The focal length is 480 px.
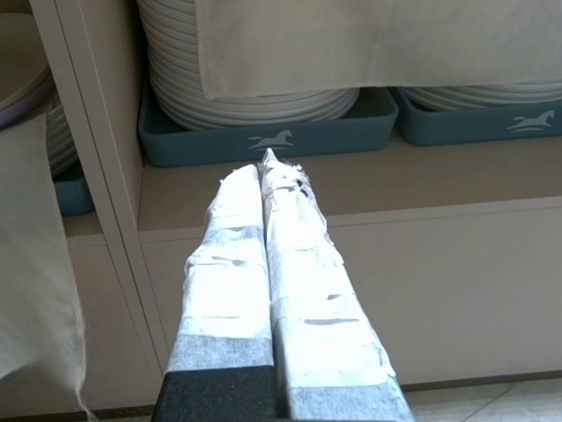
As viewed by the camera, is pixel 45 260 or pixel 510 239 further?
pixel 510 239

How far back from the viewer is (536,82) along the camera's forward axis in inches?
18.86

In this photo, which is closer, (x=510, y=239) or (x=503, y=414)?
(x=510, y=239)

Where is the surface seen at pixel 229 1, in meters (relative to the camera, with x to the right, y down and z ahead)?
(-0.041, -0.165, 0.373)

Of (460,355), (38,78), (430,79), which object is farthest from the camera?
(460,355)

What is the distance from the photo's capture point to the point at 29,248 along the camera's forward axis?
1.321 feet

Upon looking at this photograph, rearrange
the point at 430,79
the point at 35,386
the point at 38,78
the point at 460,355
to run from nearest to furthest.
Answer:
the point at 38,78 → the point at 430,79 → the point at 35,386 → the point at 460,355

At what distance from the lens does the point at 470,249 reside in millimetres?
492

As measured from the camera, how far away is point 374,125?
473 millimetres

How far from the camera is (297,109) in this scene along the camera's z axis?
1.490 feet

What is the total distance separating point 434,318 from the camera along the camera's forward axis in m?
0.573

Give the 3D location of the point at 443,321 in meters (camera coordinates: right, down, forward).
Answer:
(0.184, 0.127, 0.582)

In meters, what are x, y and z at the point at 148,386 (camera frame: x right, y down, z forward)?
(-0.172, 0.226, 0.606)

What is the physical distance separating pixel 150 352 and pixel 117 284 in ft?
0.430

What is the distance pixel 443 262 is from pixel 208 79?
29.0 centimetres

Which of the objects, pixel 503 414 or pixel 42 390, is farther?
pixel 503 414

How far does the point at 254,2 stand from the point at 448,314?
401 millimetres

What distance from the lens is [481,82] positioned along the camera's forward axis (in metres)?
0.466

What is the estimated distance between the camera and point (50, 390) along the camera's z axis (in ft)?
1.941

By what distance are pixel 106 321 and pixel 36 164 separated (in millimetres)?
191

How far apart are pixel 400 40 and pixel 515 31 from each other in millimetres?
98

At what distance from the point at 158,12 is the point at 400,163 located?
10.40 inches

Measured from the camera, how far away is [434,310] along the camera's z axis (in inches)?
22.08
